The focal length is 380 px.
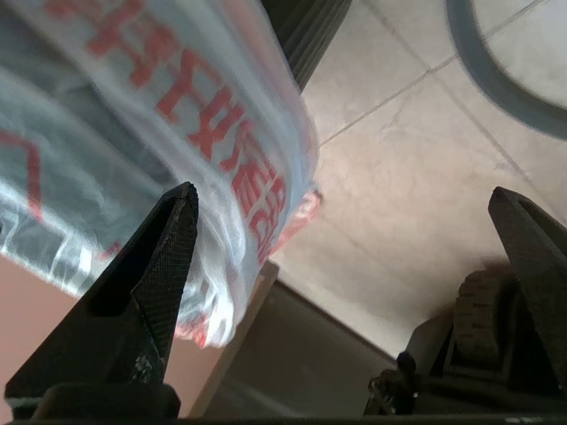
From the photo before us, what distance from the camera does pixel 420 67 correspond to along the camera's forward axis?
323 mm

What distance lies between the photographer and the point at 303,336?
1.081 meters

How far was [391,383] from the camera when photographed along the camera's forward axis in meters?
0.431

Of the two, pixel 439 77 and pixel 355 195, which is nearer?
pixel 439 77

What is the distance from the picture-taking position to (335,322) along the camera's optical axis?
1.048 meters

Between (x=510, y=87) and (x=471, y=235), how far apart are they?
0.744 feet

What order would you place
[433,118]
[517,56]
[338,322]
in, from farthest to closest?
[338,322] → [433,118] → [517,56]

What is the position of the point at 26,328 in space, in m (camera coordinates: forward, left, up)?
(0.663, 0.424, -0.192)

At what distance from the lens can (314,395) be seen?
3.891ft

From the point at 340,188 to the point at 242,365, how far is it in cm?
76.2

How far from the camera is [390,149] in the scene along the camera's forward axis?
41.8cm

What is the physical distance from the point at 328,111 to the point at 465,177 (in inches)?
6.56

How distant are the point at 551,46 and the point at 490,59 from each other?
1.61 inches

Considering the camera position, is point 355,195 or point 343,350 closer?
point 355,195

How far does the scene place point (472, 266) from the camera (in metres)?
0.516

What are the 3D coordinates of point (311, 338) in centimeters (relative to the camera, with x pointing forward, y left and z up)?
(108.4, -8.0, -36.1)

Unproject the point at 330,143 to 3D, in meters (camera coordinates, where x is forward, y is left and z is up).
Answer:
(0.463, -0.057, 0.084)

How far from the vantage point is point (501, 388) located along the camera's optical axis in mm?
374

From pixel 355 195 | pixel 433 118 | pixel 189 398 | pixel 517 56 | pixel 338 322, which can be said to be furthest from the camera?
pixel 338 322

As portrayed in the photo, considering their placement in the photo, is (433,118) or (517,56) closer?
(517,56)

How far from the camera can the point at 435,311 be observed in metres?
0.696

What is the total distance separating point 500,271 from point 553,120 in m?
0.267

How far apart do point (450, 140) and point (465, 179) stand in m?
0.056
